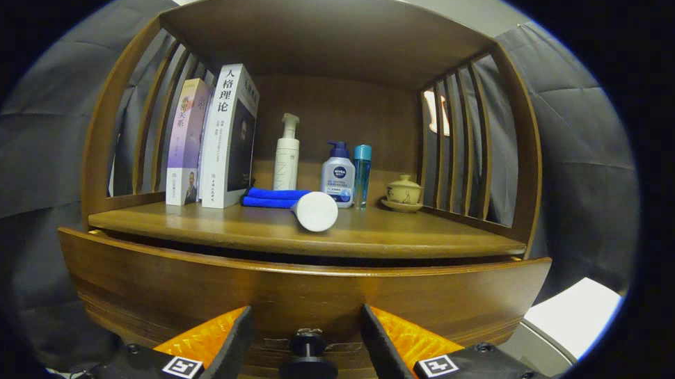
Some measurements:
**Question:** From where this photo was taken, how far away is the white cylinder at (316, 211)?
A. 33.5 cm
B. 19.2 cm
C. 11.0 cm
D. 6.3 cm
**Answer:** B. 19.2 cm

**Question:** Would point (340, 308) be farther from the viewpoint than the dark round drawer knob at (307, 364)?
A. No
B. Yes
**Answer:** B. Yes

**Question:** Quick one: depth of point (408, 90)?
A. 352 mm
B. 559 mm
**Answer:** B. 559 mm

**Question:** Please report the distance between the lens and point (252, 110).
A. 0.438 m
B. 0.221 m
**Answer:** A. 0.438 m

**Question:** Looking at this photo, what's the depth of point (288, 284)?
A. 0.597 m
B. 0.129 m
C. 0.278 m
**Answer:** B. 0.129 m

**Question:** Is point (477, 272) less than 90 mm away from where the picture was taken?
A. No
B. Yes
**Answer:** A. No

